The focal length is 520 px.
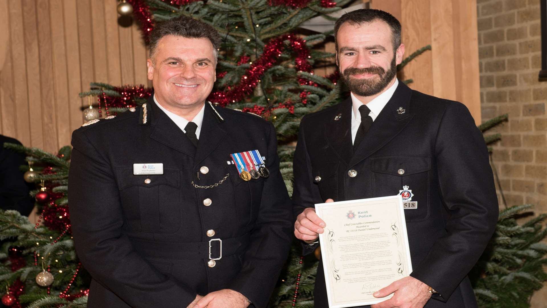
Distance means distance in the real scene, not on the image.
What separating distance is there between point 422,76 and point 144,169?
92.2 inches

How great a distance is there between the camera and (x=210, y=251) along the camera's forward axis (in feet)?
7.04

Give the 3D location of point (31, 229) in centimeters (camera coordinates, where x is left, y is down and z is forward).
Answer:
(160, 50, 346)

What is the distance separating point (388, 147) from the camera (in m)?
2.10

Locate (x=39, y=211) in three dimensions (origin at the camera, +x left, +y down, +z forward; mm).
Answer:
(1907, 470, 4258)

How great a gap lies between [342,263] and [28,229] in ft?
7.80

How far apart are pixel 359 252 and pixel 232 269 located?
1.83 feet

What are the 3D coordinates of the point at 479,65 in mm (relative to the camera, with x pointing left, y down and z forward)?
(-2042, -875, 5172)

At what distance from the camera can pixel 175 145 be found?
7.27 ft

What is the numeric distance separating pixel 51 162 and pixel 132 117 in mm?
1430

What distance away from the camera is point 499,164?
16.4ft

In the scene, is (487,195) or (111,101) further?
(111,101)

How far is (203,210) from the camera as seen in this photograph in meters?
2.15

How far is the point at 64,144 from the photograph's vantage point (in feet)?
15.8

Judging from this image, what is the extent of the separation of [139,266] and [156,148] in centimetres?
49

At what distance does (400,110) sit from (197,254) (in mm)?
1016

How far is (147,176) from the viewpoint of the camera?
2145 millimetres

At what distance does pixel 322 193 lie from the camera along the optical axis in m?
2.27

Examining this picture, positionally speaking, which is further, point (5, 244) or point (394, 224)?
point (5, 244)

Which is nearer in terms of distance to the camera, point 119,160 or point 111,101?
point 119,160

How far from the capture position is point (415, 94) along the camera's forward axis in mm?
2213
